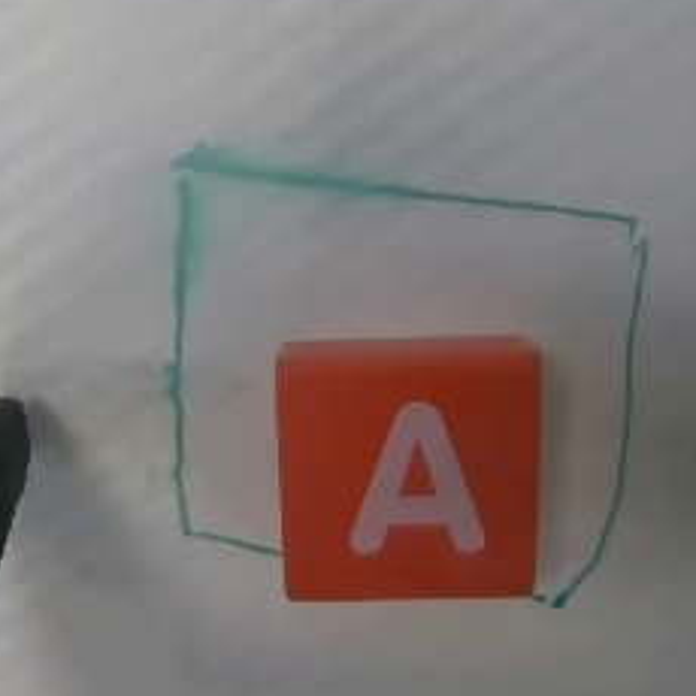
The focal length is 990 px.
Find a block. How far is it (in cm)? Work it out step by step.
Position in the image: (407, 413)
Edges: (280, 472), (541, 466)
Size in the image = √((541 - 280)² + (472 - 466)²) = 261 px
Actual size ≈ 3.0 cm
Distance = focal length · actual size / size in the image = 990 · 3.0 / 261 = 11.4 cm
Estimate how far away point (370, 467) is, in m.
0.112
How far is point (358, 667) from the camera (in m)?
0.134
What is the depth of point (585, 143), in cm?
11.5
